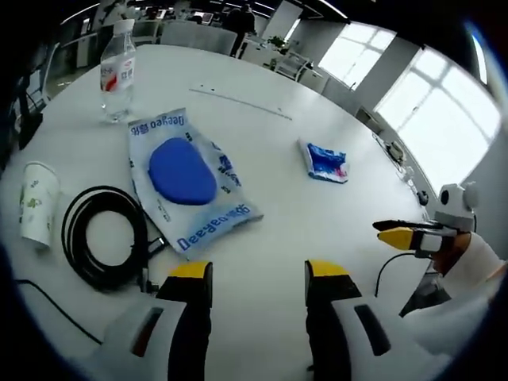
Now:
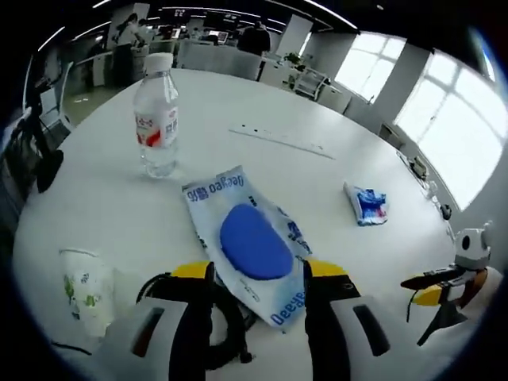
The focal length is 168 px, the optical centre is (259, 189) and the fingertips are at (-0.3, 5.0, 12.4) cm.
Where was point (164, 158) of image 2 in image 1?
[120, 104]
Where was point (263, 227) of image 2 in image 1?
[193, 158]
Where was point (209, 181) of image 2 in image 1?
[151, 119]
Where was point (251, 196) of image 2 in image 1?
[187, 132]
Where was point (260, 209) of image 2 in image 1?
[194, 144]
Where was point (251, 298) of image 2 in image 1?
[161, 216]
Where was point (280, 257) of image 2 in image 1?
[204, 185]
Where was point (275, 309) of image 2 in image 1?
[184, 234]
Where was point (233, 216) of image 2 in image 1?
[166, 146]
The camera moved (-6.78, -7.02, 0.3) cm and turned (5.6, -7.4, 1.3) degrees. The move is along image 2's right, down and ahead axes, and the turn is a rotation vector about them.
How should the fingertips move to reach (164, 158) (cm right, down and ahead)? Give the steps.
Same point in image 1: (120, 104)
Lens distortion: too large to triangulate
Depth ≈ 19.8 cm
Right of the camera ≈ -12.8 cm
Down from the camera ≈ -4.1 cm
From the fingertips = (right, down, depth) − fingertips = (-12.8, -4.1, 19.8) − (-0.3, 5.0, 12.4) = (-12.5, -9.1, 7.4) cm
Between the fingers? no
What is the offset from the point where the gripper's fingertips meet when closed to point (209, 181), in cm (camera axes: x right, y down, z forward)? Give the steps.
Same point in image 1: (151, 119)
Lens distortion: too large to triangulate
Depth ≈ 22.4 cm
Right of the camera ≈ -6.9 cm
Down from the camera ≈ -1.1 cm
From the fingertips = (right, down, depth) − fingertips = (-6.9, -1.1, 22.4) − (-0.3, 5.0, 12.4) = (-6.6, -6.1, 10.0) cm
Between the fingers? no
